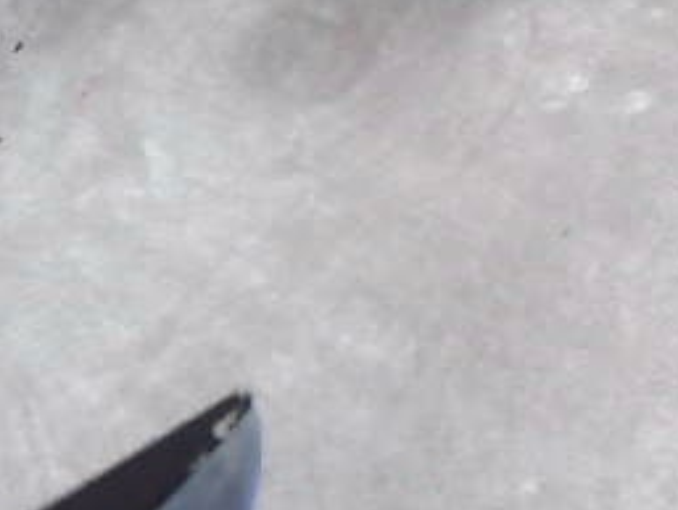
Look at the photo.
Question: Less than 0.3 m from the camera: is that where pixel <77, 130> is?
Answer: no

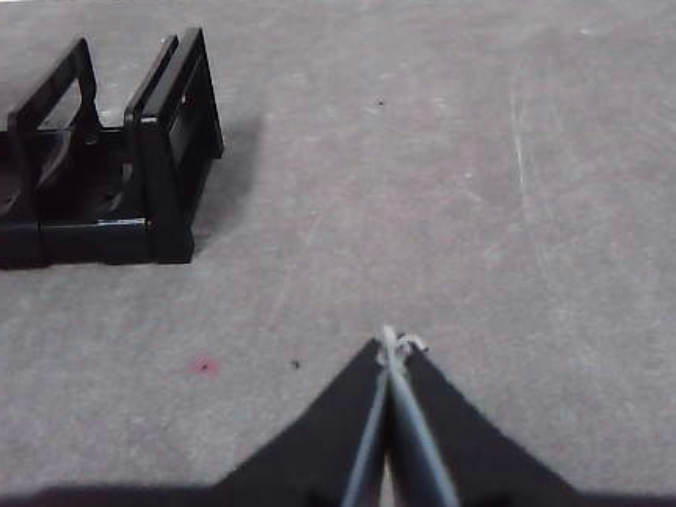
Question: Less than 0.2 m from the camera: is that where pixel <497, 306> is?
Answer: no

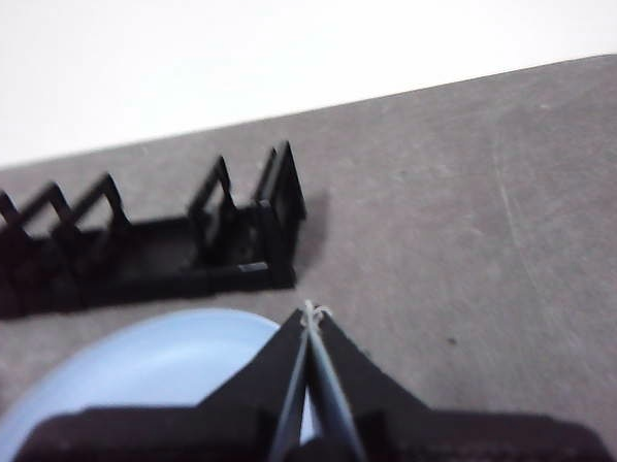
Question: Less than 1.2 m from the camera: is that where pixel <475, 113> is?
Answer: yes

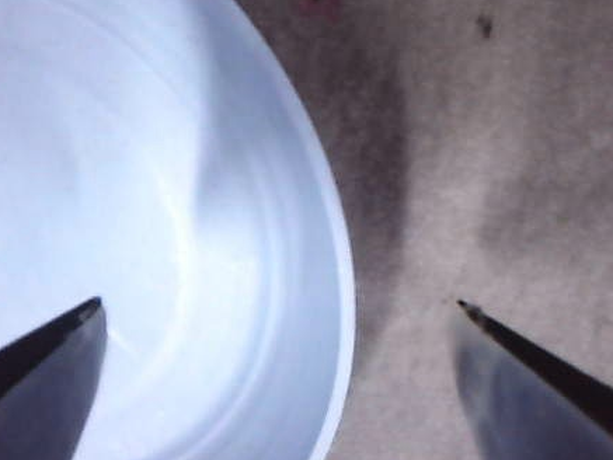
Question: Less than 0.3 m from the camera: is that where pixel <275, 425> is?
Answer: yes

